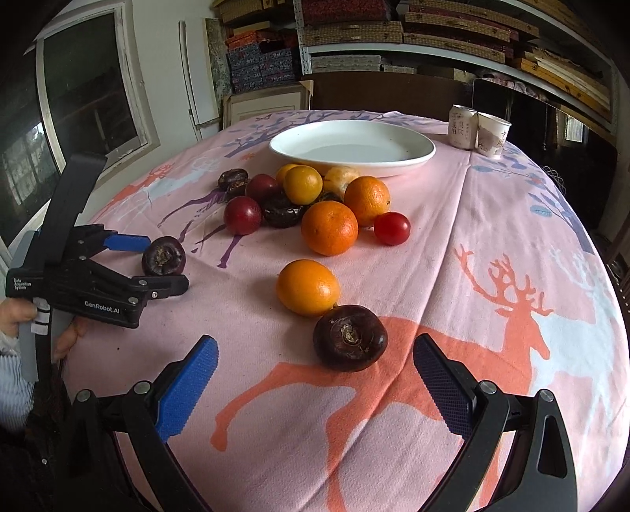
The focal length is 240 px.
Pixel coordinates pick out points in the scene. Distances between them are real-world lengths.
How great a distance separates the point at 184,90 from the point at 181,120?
8.31 inches

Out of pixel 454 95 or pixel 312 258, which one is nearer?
pixel 312 258

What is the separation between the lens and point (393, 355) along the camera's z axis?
0.132 metres

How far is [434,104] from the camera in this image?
896 millimetres

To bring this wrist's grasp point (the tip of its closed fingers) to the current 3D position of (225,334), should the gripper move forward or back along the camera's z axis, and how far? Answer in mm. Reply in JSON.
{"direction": "forward", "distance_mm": 23}

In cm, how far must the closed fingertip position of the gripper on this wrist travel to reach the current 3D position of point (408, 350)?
5.6

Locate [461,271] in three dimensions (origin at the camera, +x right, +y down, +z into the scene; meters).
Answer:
(0.117, 0.002, 0.173)

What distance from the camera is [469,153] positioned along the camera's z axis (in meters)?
0.367

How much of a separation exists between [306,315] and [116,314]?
0.126 metres

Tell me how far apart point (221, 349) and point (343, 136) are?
1.390 ft

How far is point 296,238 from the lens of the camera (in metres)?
0.221

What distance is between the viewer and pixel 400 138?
14.72 inches

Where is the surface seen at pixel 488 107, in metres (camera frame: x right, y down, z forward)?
(0.786, -0.736, 0.708)

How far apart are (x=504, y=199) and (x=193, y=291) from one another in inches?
14.46

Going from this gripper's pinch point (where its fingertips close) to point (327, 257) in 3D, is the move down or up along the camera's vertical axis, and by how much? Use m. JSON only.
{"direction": "up", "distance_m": 0.046}

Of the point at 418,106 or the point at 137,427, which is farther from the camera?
the point at 418,106

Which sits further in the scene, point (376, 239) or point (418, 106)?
point (418, 106)

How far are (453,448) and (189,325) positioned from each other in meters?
0.186

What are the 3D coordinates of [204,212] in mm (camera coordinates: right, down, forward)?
(-143, -71, 280)

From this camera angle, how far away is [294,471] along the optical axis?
87mm

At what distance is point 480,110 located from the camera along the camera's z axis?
0.747 m

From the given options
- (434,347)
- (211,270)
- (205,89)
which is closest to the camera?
(434,347)

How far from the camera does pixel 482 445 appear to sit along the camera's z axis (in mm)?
39

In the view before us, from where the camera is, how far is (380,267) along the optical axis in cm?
18.4

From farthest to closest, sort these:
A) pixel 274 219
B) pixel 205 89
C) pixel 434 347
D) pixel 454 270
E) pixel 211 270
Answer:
pixel 205 89 > pixel 274 219 > pixel 211 270 > pixel 454 270 > pixel 434 347

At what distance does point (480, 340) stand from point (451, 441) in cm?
7.0

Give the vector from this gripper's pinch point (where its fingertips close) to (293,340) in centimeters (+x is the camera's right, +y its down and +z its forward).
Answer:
(-1.6, 0.8, 1.7)
